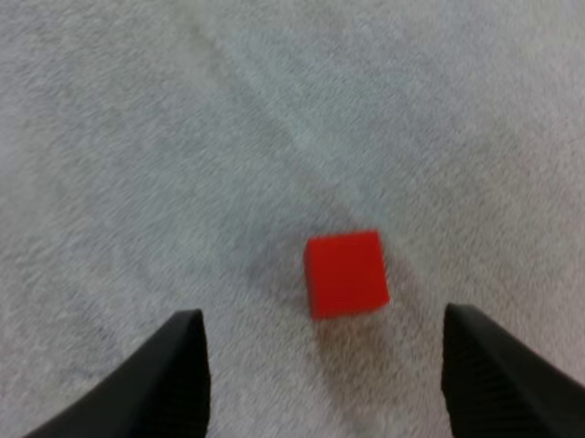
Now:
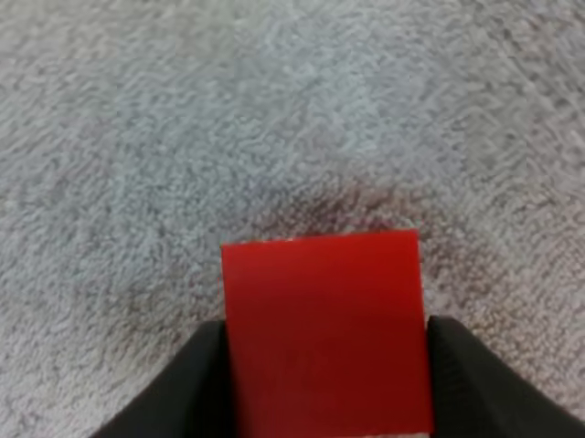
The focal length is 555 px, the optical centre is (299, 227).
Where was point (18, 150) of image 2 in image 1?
[209, 201]
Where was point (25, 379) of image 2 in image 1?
[198, 303]
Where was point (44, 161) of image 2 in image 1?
[219, 207]
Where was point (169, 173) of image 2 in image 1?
[273, 217]
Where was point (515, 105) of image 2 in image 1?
[417, 203]
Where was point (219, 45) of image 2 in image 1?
[299, 167]
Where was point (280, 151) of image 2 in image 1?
[321, 212]
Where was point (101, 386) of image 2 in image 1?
[233, 309]
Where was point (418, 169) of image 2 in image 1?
[378, 224]
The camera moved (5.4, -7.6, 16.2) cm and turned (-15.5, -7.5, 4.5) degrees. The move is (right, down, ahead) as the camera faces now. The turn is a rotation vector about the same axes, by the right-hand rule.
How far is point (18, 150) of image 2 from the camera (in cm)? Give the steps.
Same point in image 1: (209, 201)
Lens distortion: small
Without the rotation = (209, 201) rotated by (15.5, 7.5, -4.5) degrees = (272, 51)
Parallax in x = 272 - 18 = 254 px
Pixels from centre = 272 - 299 = -27 px
Depth = (focal length * move right - pixels from centre * move ahead) / parallax = (555 * 5.4 - (-27) * 16.2) / 254 = (2997 - (-437.4)) / 254 = 3434.4 / 254 = 13.5 cm
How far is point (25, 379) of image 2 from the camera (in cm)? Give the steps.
Same point in image 1: (198, 303)
Lens distortion: small
Without the rotation = (198, 303) rotated by (15.5, 7.5, -4.5) degrees = (272, 157)
Parallax in x = 272 - 25 = 247 px
Pixels from centre = 272 - 299 = -27 px
Depth = (focal length * move right - pixels from centre * move ahead) / parallax = (555 * 5.4 - (-27) * 16.2) / 247 = (2997 - (-437.4)) / 247 = 3434.4 / 247 = 13.9 cm
